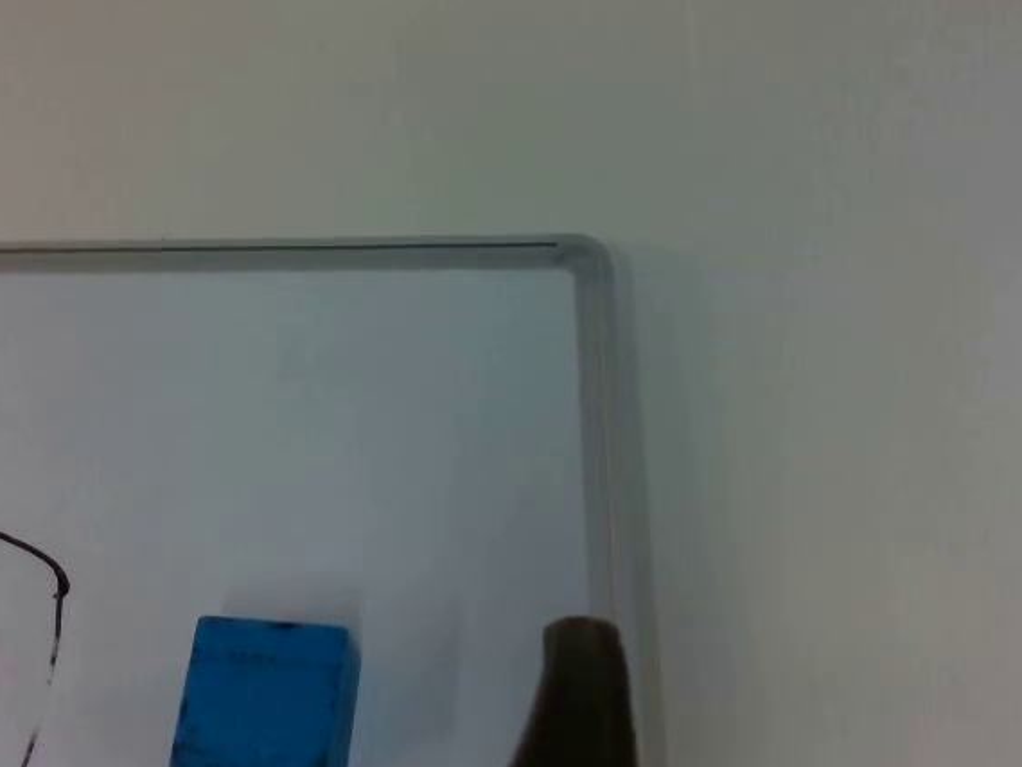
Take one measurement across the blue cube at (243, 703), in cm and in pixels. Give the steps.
Real span ~ 6.0 cm
Endpoints: (181, 698), (355, 714)
Span in pixels = sqrt((355 - 181)**2 + (714 - 698)**2) = 175 px
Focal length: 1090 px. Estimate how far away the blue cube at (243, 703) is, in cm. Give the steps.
Distance = focal length * real span / span in pixels = 1090 * 6.0 / 175 = 37.4 cm
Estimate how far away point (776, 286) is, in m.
0.48
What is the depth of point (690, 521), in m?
0.43
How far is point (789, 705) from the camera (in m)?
0.40
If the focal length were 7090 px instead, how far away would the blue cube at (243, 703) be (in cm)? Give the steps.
Distance = focal length * real span / span in pixels = 7090 * 6.0 / 175 = 243.1 cm
